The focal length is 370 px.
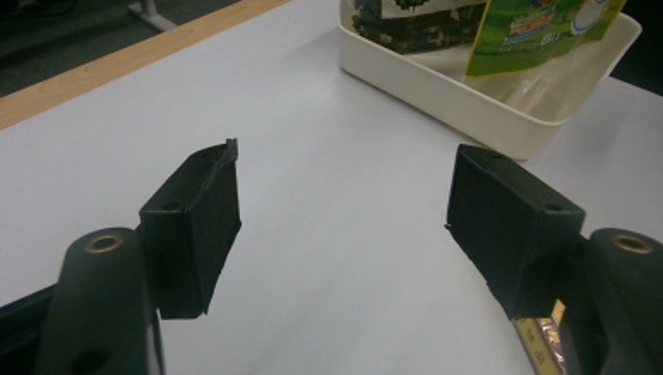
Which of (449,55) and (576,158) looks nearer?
(576,158)

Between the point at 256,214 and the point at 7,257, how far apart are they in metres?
0.16

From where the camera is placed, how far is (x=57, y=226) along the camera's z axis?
24.4cm

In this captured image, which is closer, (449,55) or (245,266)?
(245,266)

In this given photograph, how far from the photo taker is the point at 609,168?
34.0 centimetres

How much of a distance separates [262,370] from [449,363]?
0.11 meters

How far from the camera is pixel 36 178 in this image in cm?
26.8

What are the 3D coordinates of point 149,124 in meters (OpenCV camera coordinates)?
(-0.157, -0.055, 0.317)

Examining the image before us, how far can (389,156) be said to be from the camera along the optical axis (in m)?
0.32

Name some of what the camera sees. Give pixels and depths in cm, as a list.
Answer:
- bin [465,100]: 31.5 cm

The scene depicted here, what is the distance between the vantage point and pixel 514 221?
8.0 centimetres

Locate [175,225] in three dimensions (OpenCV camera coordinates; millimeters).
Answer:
(-31, 7, 73)

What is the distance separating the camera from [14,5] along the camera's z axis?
1.57 meters

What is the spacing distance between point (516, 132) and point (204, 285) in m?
0.29

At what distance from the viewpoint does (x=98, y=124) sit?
1.019ft

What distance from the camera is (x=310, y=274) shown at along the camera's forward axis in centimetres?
24.3

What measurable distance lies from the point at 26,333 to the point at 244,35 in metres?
0.42

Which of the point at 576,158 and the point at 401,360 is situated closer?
the point at 401,360
